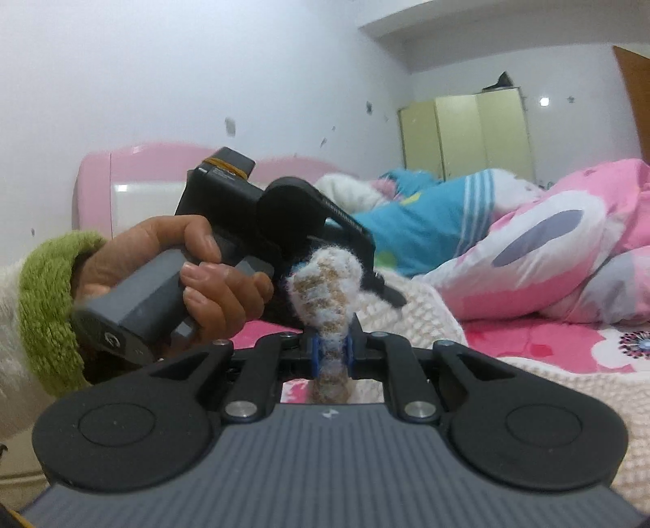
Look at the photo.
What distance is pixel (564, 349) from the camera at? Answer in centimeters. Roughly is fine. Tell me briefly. 37 centimetres or so.
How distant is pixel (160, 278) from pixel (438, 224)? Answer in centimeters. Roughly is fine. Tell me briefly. The distance is about 60 centimetres.
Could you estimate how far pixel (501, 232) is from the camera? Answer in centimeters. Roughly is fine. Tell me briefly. Depth: 51 centimetres.
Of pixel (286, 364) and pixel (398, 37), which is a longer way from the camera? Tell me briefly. Pixel (398, 37) is the farther one.
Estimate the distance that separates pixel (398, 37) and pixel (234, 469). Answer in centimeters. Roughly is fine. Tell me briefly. roughly 329 centimetres
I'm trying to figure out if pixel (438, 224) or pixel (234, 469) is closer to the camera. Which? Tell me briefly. That would be pixel (234, 469).
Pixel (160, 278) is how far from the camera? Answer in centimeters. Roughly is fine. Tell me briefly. Approximately 14 centimetres.
